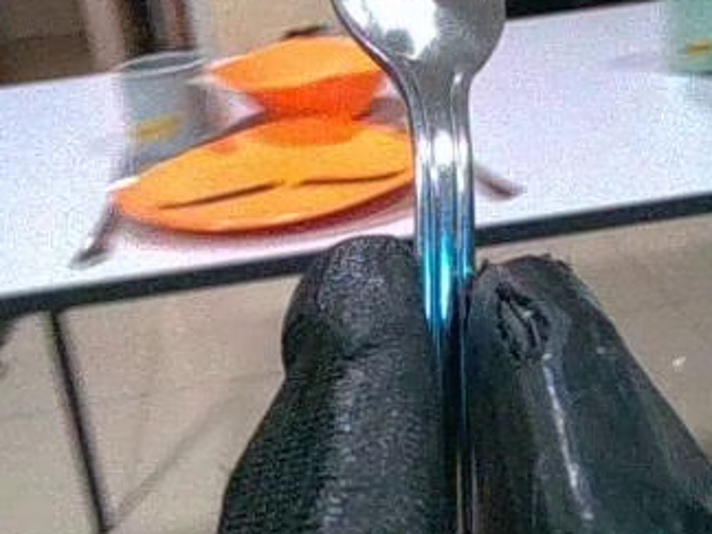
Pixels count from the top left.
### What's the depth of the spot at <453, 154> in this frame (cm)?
That's 10.5 centimetres.

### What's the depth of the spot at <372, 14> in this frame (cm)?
That's 11.5 centimetres.

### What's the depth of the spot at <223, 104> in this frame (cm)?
That's 72.8 centimetres.

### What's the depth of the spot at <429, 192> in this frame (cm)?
That's 10.3 centimetres.

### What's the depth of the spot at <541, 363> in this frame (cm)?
That's 7.1 centimetres.

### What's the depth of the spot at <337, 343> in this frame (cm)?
That's 7.4 centimetres.

